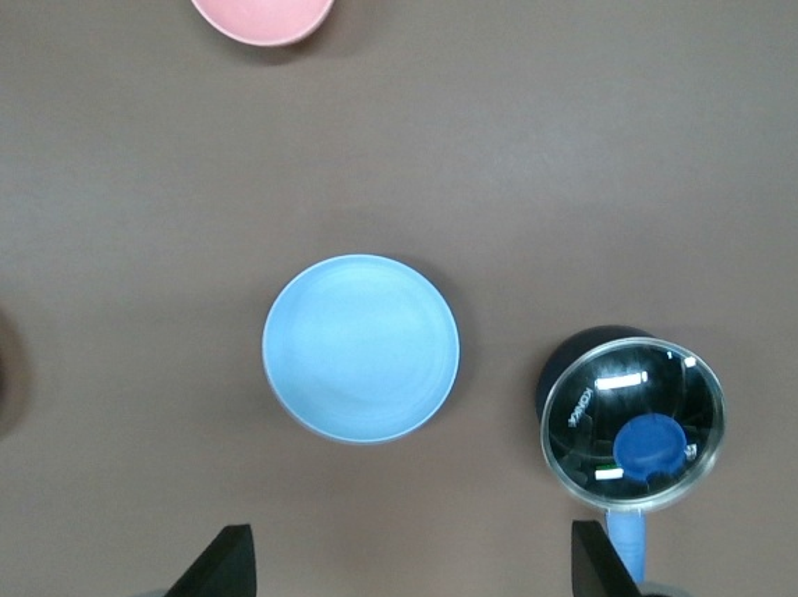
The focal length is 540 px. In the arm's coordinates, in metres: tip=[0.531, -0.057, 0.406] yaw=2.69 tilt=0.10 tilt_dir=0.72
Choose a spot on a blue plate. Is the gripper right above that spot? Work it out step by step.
Blue plate: at (360, 334)
Spot straight below the gripper: (449, 313)
Offset right in the picture ≈ -0.096 m
Offset up in the picture ≈ -0.023 m
Picture right, in the arm's axes = (cos(yaw), sin(yaw)) = (cos(2.69), sin(2.69)) = (-0.900, 0.436)
Picture up, in the arm's axes = (-sin(yaw), cos(yaw)) = (-0.436, -0.900)
Move = offset right * picture right + offset up * picture up = -0.096 * (-0.900, 0.436) + (-0.023) * (-0.436, -0.900) = (0.096, -0.021) m
Target = tip + move = (0.531, -0.057) + (0.096, -0.021) = (0.627, -0.078) m
Distance to move = sqrt(0.096^2 + (-0.021)^2) = 0.098 m
Lined up (within 0.02 m)? 0.098 >= 0.02, so no
